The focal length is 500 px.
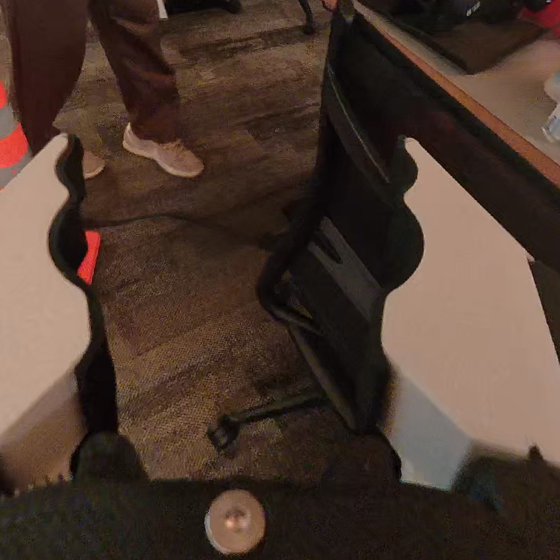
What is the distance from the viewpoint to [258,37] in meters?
2.148

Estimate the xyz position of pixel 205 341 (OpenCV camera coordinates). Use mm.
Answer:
(-196, 135, 1318)

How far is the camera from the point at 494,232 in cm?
9.9

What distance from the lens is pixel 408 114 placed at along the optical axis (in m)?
0.449

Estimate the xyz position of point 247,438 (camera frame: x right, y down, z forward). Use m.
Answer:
(-0.080, 0.334, 1.222)

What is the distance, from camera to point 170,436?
1.182 metres

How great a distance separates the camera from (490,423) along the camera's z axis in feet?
0.231

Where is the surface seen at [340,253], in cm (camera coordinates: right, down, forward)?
(9.4, -5.6, 81.4)

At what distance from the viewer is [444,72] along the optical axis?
2.772 ft

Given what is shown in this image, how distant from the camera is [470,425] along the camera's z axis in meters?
0.070

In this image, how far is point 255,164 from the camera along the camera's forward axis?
1701 millimetres

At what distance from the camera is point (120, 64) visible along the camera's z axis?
4.058 feet
